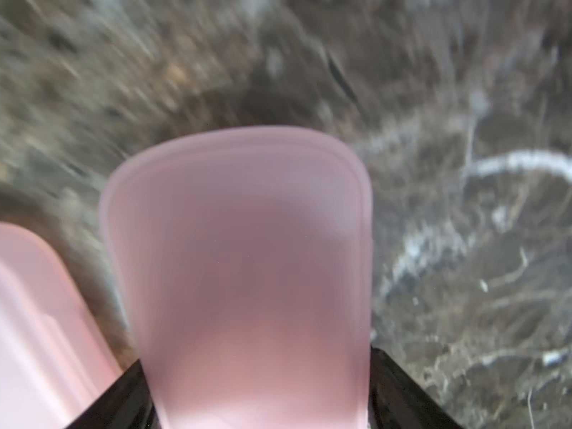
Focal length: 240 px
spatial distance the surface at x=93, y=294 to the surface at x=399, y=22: 5 inches
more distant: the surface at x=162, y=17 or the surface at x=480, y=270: the surface at x=480, y=270
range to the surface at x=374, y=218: 4 inches
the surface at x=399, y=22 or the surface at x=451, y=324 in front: the surface at x=399, y=22
